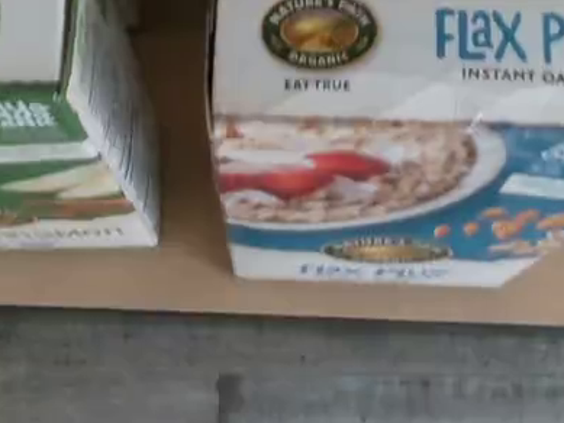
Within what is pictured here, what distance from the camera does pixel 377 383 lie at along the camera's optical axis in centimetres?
48.4

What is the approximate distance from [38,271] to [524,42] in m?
0.270

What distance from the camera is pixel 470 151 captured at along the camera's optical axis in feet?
0.786

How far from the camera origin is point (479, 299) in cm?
41.9

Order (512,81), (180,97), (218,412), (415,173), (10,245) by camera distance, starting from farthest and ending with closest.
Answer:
(218,412), (180,97), (10,245), (415,173), (512,81)

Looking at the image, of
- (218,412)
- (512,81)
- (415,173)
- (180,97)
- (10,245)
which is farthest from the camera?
(218,412)

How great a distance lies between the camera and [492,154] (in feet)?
0.791

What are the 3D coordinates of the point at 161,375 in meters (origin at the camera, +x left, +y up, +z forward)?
(0.068, -0.092, 0.484)

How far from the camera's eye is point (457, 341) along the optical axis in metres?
0.489

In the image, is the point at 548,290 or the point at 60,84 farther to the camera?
the point at 548,290

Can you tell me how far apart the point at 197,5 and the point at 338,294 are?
162 mm

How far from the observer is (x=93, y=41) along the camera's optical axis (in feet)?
0.832

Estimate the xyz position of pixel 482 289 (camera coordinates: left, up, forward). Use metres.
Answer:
(-0.096, -0.037, 0.420)

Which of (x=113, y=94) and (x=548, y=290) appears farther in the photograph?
(x=548, y=290)

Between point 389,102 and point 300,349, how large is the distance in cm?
28.7

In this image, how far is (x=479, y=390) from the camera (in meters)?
0.484

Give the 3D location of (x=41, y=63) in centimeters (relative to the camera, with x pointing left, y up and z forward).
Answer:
(6.1, 3.8, 22.4)

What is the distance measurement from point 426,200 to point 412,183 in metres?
0.016

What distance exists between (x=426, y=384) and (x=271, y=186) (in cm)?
25.4

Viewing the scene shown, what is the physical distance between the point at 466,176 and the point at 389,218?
45 millimetres

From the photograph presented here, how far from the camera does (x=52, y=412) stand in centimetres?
48.0

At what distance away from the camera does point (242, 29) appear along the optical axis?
0.226 meters

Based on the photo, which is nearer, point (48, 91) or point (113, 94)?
point (48, 91)
